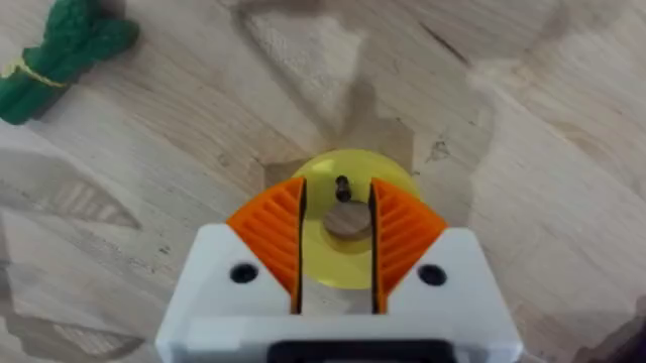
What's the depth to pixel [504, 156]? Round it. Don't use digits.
twenty-two centimetres
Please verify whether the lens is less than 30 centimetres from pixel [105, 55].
yep
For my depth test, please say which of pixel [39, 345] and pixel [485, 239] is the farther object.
pixel [39, 345]
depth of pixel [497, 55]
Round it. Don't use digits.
twenty centimetres
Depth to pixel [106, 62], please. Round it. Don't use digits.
twenty-one centimetres
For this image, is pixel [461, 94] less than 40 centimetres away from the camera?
yep
